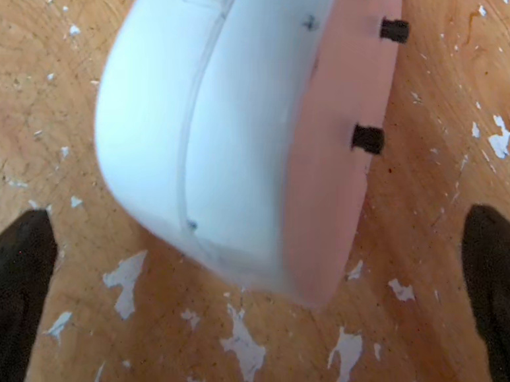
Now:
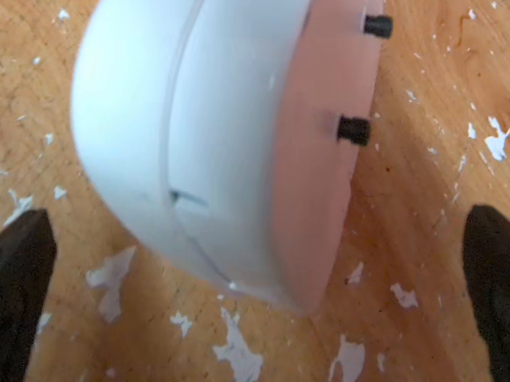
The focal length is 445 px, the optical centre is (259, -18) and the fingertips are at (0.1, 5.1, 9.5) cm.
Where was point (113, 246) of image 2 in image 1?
[127, 249]
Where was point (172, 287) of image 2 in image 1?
[182, 286]
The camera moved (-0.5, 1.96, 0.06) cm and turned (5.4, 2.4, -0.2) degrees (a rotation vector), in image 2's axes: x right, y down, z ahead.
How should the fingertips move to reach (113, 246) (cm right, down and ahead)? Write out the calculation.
In image 1: (127, 249)
Lens distortion: small
With the camera's turn undone = (127, 249) rotated by (-5.4, -2.4, 0.2) degrees = (96, 314)
Disparity in y = 314 - 246 = 68 px
Pixels from centre = 314 - (-18) = 332 px
Depth = (focal length · move down - pixels from centre · move ahead) / disparity = (445 · 1.96 - 332 · 0.06) / 68 = (872.2 - 19.92) / 68 = 852.28 / 68 = 12.5 cm
Right of the camera ≈ -4.1 cm
Down from the camera ≈ 6.9 cm
From the fingertips = (right, down, depth) - fingertips = (-4.1, 6.9, 12.5) - (0.1, 5.1, 9.5) = (-4.2, 1.8, 3.0) cm
Between the fingers? no
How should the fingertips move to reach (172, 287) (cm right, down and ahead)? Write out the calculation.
In image 1: (182, 286)
Lens distortion: small
With the camera's turn undone = (182, 286) rotated by (-5.4, -2.4, 0.2) degrees = (155, 355)
Disparity in y = 355 - 287 = 68 px
Pixels from centre = 355 - (-18) = 373 px
Depth = (focal length · move down - pixels from centre · move ahead) / disparity = (445 · 1.96 - 373 · 0.06) / 68 = (872.2 - 22.38) / 68 = 849.82 / 68 = 12.5 cm
Right of the camera ≈ -2.5 cm
Down from the camera ≈ 8.0 cm
From the fingertips = (right, down, depth) - fingertips = (-2.5, 8.0, 12.5) - (0.1, 5.1, 9.5) = (-2.6, 2.9, 3.0) cm
Between the fingers? no
